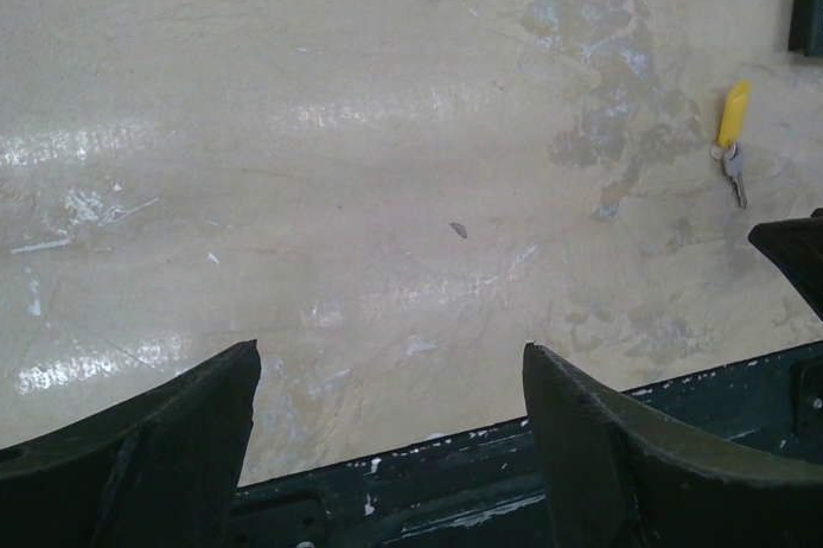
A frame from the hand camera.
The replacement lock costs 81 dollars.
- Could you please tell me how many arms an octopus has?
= An octopus has eight arms.
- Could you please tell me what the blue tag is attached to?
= The tag is yellow, attached to a key.
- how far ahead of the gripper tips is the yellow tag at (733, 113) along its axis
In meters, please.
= 0.239
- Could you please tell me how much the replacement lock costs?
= The replacement lock costs 81 dollars.
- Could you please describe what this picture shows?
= A key with a yellow tag lies on a worn, shiny beige surface, with dark gripper fingers reaching in from the edges and a scuffed dark green strip along the bottom.
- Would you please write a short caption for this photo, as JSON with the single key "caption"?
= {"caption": "A tagged key on a worn beige surface near dark gripper fingers"}
